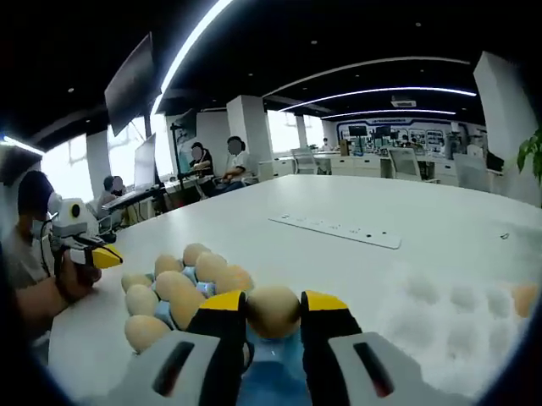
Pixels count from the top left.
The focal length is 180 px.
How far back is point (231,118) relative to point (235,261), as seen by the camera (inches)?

150.4 inches.

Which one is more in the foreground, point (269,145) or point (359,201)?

Point (359,201).

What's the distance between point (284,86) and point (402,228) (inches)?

170.5 inches.

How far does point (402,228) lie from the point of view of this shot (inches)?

10.7 inches.

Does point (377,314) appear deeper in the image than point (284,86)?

No.

